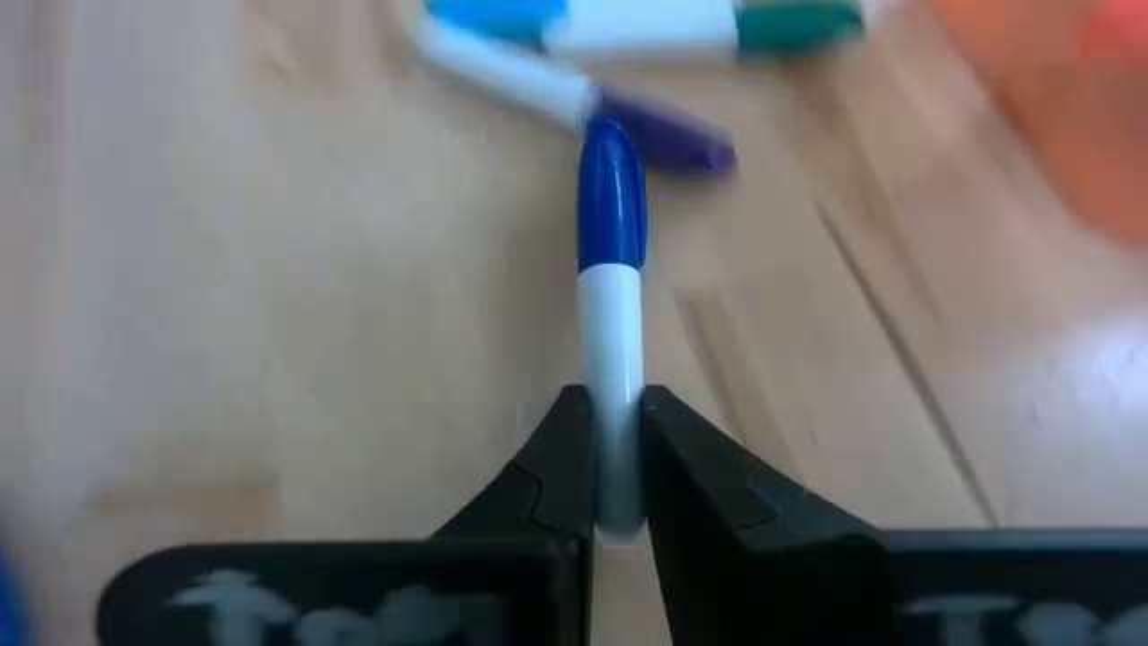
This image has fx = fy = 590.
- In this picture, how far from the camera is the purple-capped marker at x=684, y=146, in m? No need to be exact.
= 0.14
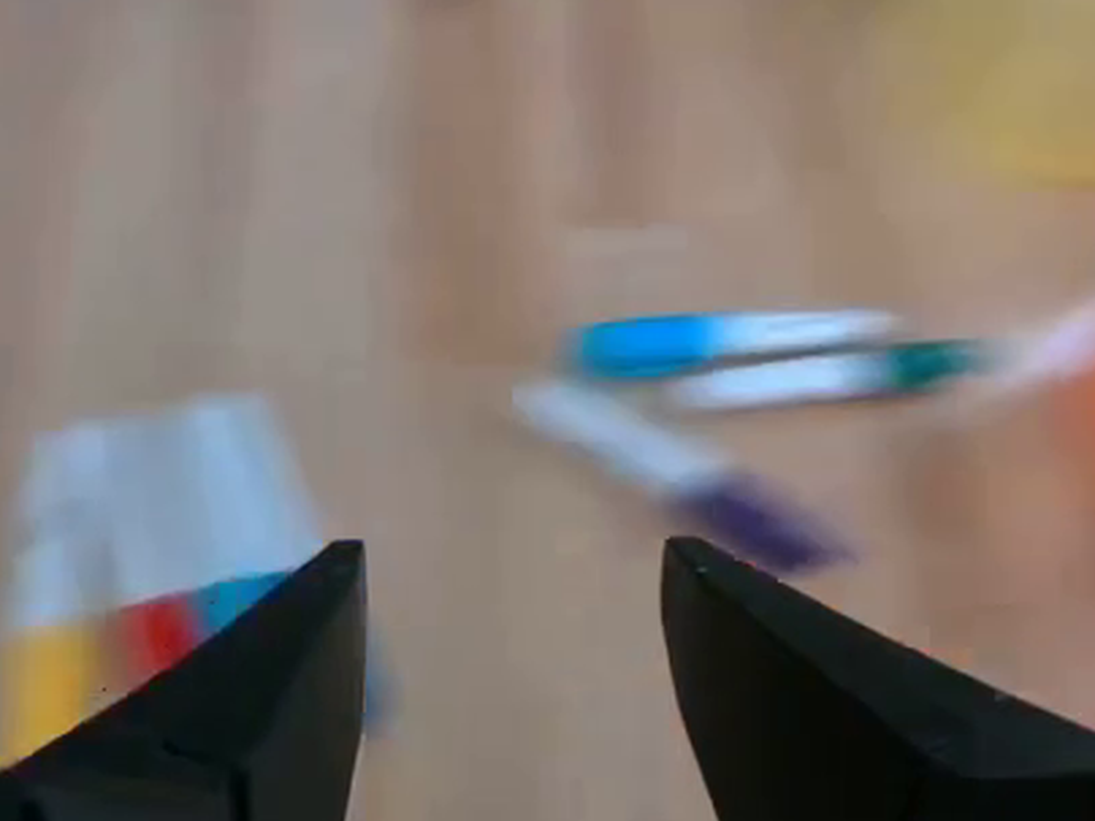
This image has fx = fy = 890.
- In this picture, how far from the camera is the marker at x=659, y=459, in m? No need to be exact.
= 0.23
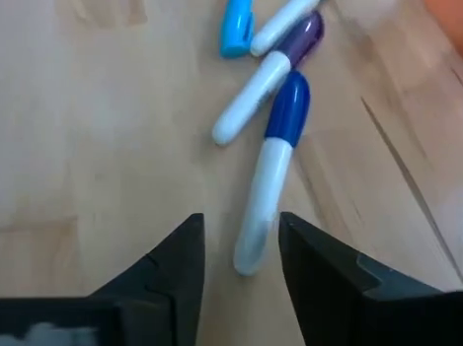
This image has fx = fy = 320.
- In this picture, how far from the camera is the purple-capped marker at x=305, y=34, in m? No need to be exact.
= 0.15
